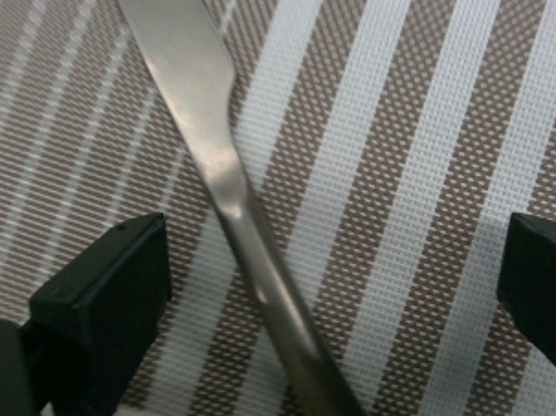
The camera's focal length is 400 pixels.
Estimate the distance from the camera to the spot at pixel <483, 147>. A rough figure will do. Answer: 10 centimeters
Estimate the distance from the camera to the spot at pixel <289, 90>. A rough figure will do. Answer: 11 centimeters
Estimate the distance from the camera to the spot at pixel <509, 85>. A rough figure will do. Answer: 10 centimeters
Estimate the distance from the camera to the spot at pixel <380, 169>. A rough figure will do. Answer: 11 centimeters
